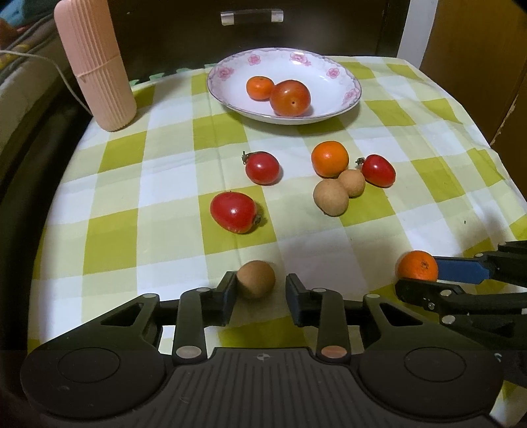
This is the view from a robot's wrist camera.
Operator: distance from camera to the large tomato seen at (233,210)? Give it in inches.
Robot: Estimated at 6.8 in.
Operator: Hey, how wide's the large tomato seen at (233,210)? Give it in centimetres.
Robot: About 3.5 cm, judging by the image.
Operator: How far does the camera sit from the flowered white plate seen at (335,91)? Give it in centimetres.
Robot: Estimated at 27.5 cm.
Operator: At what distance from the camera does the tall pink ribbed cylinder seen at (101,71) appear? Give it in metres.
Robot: I'd say 0.183 m.
